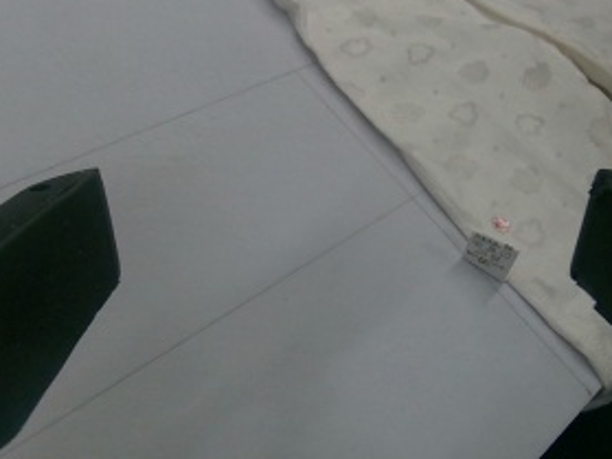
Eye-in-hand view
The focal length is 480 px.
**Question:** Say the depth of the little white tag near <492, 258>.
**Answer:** ~194 millimeters.

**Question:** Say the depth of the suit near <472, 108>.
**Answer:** ~248 millimeters.

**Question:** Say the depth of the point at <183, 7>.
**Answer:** ~259 millimeters.

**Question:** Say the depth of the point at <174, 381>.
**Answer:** ~162 millimeters.

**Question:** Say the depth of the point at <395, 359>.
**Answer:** ~178 millimeters.

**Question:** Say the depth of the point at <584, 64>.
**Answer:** ~269 millimeters.

